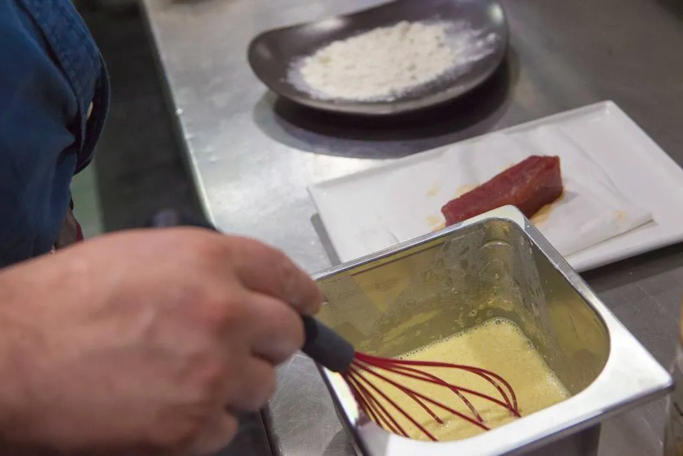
Question: real length of the flour pile seen at x=390, y=60 (centimetres)?
Answer: 18.6

Question: Measure longest side of the black whisk handle seen at x=313, y=328. Use centimetres.
Answer: 12.2

Question: Between the black whisk handle seen at x=313, y=328 and the raw fish fillet seen at x=511, y=191, what's closest to the camera?
Answer: black whisk handle

Question: Wider than 1.7 centimetres? I mean the raw fish fillet seen at x=511, y=191. (Y/N)
Answer: Y.

